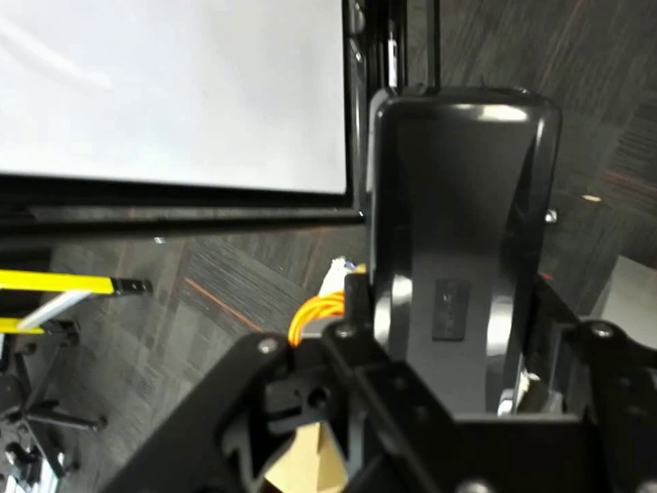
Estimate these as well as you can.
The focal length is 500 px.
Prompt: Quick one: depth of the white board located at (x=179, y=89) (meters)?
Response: 0.523 meters.

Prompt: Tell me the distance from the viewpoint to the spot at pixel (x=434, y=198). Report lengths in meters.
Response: 0.139 meters.

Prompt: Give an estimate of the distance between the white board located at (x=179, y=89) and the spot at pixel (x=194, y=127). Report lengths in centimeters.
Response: 4.1 centimeters.

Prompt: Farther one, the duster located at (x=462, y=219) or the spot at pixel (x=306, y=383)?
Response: The duster located at (x=462, y=219).

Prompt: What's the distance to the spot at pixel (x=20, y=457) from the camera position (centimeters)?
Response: 215.4 centimeters.

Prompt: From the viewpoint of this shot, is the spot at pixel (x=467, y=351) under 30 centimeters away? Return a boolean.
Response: True

